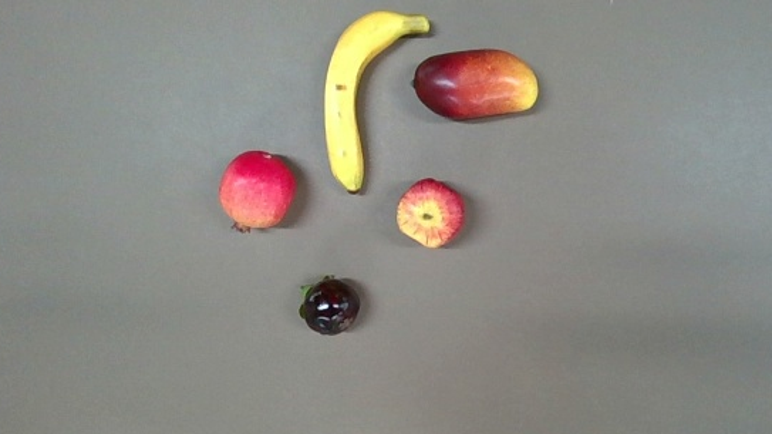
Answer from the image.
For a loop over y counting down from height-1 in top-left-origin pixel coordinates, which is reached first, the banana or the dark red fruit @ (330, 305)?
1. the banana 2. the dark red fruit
2
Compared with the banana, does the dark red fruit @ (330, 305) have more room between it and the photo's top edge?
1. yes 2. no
1
